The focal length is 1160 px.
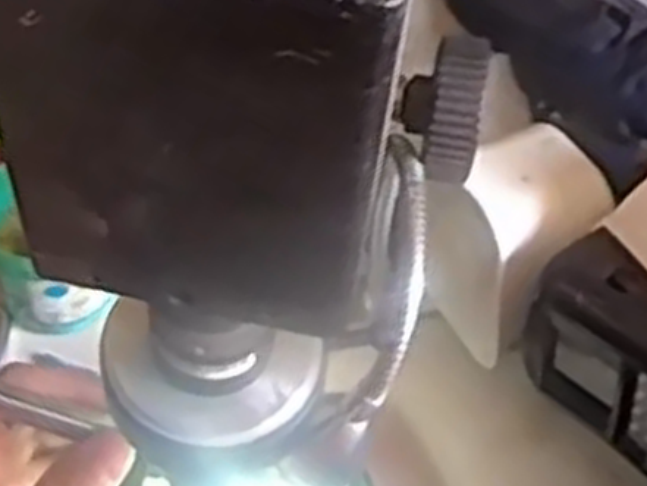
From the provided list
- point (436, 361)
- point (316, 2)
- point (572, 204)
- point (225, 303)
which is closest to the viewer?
point (316, 2)

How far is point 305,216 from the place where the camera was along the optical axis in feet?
0.647

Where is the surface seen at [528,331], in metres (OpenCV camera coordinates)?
(0.081, 0.035, 0.489)

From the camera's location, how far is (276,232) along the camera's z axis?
0.669 feet

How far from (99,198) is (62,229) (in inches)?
0.58

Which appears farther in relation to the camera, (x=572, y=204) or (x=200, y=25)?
(x=572, y=204)

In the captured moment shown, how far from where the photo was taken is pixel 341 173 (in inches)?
7.32

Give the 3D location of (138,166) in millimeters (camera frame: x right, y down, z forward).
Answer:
(-31, -13, 193)

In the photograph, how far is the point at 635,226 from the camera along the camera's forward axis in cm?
45.8

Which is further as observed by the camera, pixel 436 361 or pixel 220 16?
pixel 436 361

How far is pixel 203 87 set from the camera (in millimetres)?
172

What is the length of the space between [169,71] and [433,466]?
15.28 inches

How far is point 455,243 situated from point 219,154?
33.6 centimetres

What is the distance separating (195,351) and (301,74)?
117mm

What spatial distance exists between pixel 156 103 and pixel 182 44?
0.049 feet

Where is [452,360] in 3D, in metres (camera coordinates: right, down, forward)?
(0.058, 0.054, 0.555)

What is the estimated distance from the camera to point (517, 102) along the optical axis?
3.612ft

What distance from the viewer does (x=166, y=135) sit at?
0.184 metres

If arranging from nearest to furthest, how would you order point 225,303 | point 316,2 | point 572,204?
point 316,2
point 225,303
point 572,204

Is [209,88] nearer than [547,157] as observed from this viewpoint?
Yes

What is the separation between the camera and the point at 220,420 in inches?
11.29

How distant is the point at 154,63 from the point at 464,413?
0.398 meters

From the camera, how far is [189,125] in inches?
7.11
